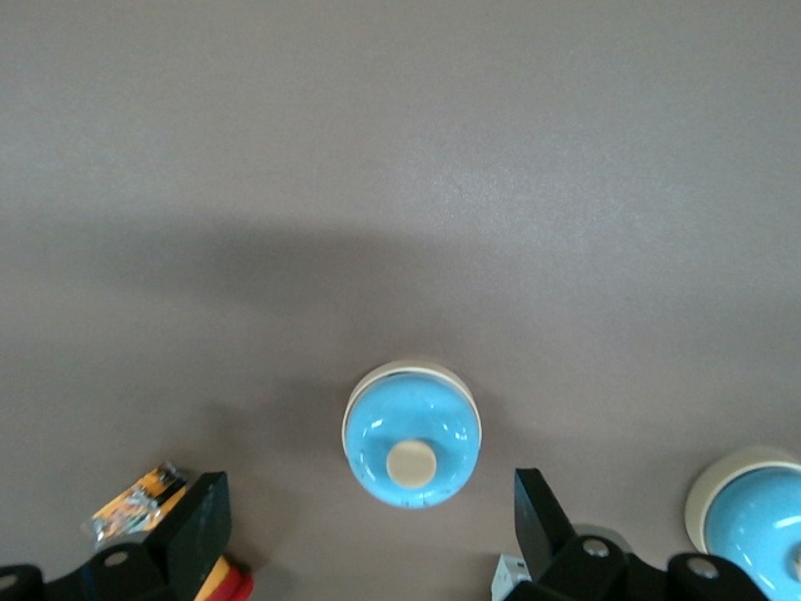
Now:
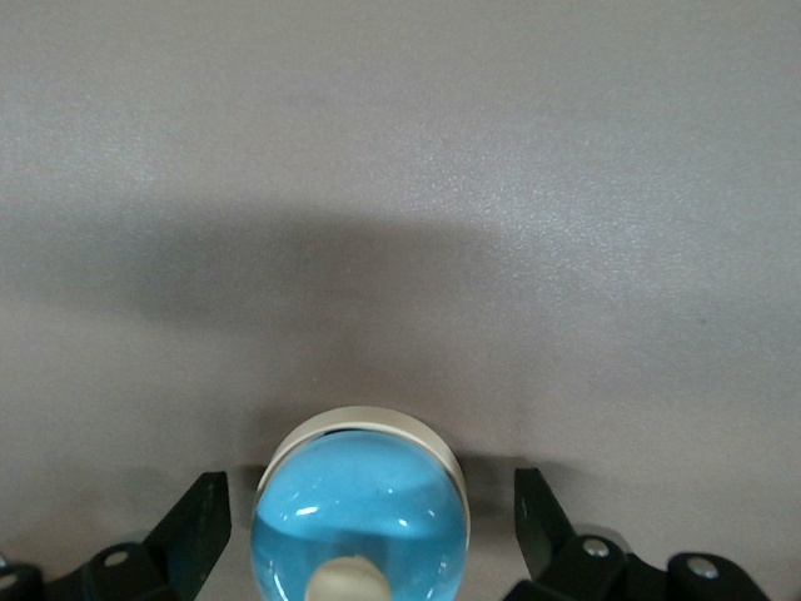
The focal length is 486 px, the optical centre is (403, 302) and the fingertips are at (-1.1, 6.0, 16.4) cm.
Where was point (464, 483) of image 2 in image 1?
[478, 409]
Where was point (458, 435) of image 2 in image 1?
[473, 378]
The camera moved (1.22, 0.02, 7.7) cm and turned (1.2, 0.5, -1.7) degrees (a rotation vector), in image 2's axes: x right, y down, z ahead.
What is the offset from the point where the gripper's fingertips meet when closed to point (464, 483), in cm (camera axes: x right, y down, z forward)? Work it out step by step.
Match in image 1: (478, 409)
Lens distortion: small
With the camera's turn undone = (478, 409) rotated by (-1.2, -0.5, 1.7) degrees = (471, 422)
Disparity in y = 422 - 483 = -61 px
Pixels from centre = 422 - 302 = 120 px
Depth = (focal length · move down - pixels from centre · move ahead) / disparity = (486 · 0.02 - 120 · 7.7) / (-61) = (9.72 - 924) / (-61) = -914.28 / (-61) = 15.0 cm
Right of the camera = (x - centre x) · depth / focal length = (464 - 403) · 15.0 / 486 = 1.9 cm
Down from the camera = (y - centre y) · depth / focal length = (483 - 302) · 15.0 / 486 = 5.6 cm
From the fingertips = (right, down, depth) - fingertips = (1.9, 5.6, 15.0) - (-1.1, 6.0, 16.4) = (3.0, -0.4, -1.4) cm
Would the fingertips close on that exact spot? maybe
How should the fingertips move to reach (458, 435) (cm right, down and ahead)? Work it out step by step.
Match in image 1: (473, 378)
Lens distortion: small
With the camera's turn undone = (473, 378) rotated by (-1.2, -0.5, 1.7) degrees = (466, 390)
Disparity in y = 390 - 435 = -45 px
Pixels from centre = 390 - 302 = 88 px
Depth = (focal length · move down - pixels from centre · move ahead) / disparity = (486 · 0.02 - 88 · 7.7) / (-45) = (9.72 - 677.6) / (-45) = -667.88 / (-45) = 14.8 cm
Right of the camera = (x - centre x) · depth / focal length = (458 - 403) · 14.8 / 486 = 1.7 cm
Down from the camera = (y - centre y) · depth / focal length = (435 - 302) · 14.8 / 486 = 4.1 cm
From the fingertips = (right, down, depth) - fingertips = (1.7, 4.1, 14.8) - (-1.1, 6.0, 16.4) = (2.8, -1.9, -1.6) cm
Would the fingertips close on that exact spot? no
